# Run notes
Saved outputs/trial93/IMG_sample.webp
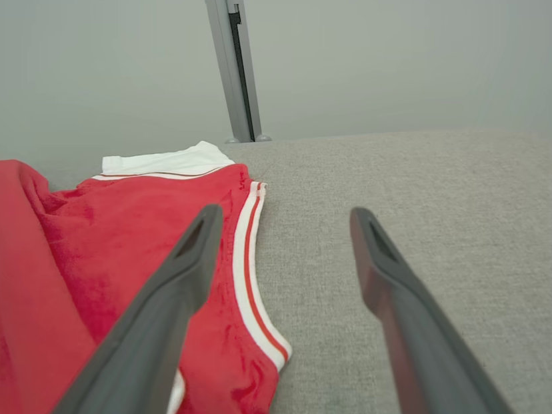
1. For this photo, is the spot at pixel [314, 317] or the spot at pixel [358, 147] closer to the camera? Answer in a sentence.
The spot at pixel [314, 317] is nearer.
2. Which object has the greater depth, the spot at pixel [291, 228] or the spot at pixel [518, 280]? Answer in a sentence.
The more distant is the spot at pixel [291, 228].
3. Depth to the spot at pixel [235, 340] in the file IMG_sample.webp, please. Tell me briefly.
Roughly 7.1 in from the viewpoint.
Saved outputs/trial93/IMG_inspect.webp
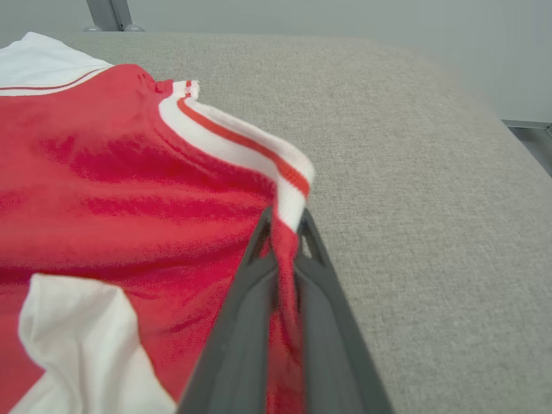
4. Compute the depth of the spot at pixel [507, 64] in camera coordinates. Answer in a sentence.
It's 25.4 in away.
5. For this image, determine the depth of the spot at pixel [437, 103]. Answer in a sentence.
It's roughly 10.1 in from the lens.
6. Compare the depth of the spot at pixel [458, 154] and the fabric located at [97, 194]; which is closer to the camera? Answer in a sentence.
I'd say the fabric located at [97, 194].
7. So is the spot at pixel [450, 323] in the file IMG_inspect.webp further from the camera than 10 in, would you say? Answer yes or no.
No.
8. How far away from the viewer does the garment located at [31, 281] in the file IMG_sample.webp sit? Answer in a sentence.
The depth is 8.0 in.
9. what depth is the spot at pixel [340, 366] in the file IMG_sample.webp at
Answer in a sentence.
That's 6.6 in.
